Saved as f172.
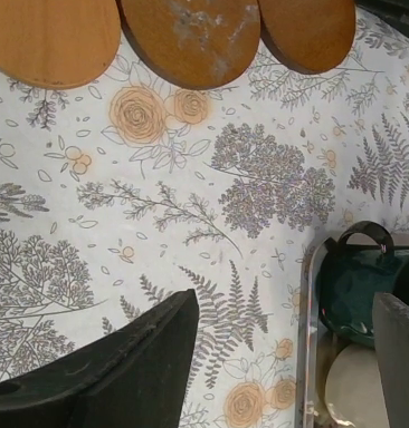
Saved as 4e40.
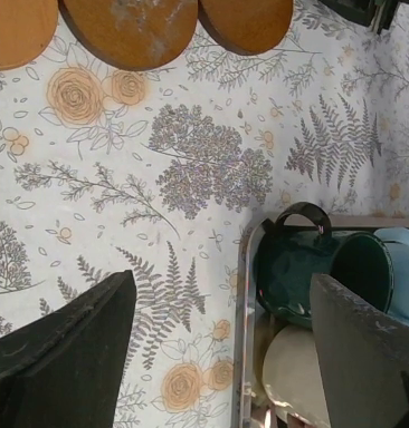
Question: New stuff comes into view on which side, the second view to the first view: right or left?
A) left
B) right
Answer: A

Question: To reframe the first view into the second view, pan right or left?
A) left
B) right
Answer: B

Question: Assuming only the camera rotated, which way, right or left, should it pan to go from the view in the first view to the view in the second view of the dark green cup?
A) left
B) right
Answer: B

